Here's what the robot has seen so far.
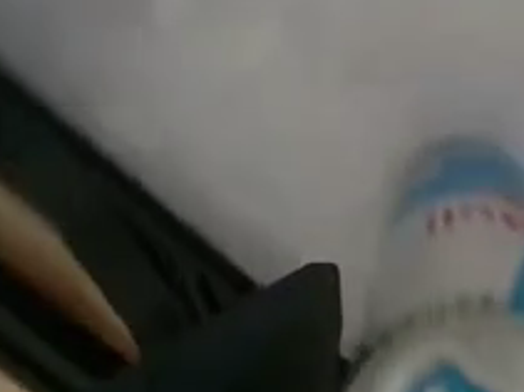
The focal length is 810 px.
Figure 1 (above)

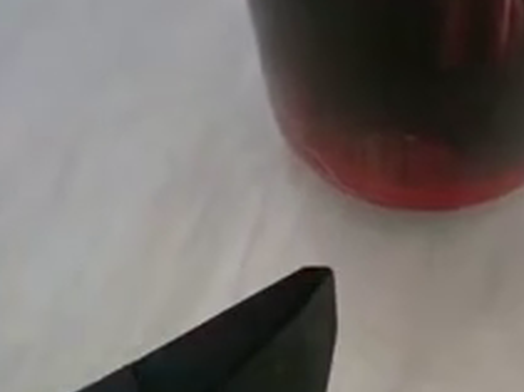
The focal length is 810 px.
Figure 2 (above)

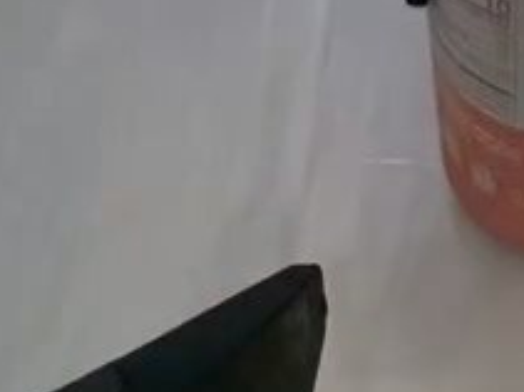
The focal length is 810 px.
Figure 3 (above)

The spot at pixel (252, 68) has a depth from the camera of 0.252 m.
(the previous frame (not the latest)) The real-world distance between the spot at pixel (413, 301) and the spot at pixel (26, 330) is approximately 0.073 m.
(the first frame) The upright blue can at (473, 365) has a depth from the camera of 0.146 m.
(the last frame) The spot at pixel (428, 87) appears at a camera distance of 0.231 m.
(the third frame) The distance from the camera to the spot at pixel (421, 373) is 0.189 m.
